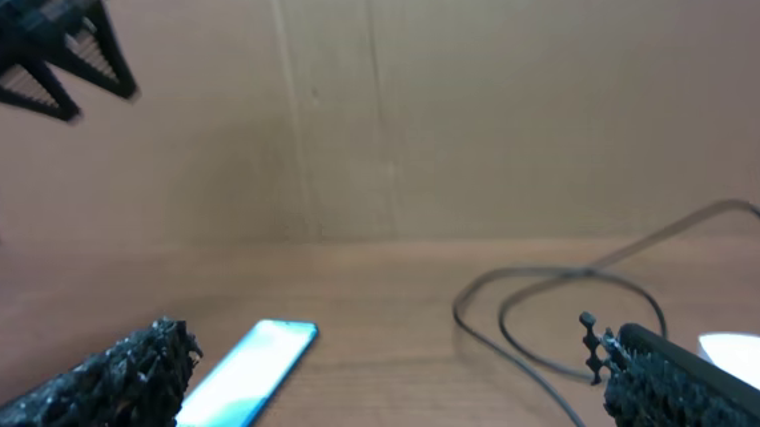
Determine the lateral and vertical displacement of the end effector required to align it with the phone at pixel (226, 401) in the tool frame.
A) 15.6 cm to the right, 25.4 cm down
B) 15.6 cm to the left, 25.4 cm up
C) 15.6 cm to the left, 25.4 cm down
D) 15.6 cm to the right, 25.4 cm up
C
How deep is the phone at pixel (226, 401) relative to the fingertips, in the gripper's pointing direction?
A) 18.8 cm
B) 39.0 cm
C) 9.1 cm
A
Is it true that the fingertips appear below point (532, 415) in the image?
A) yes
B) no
B
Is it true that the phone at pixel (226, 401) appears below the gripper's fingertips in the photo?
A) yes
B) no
A
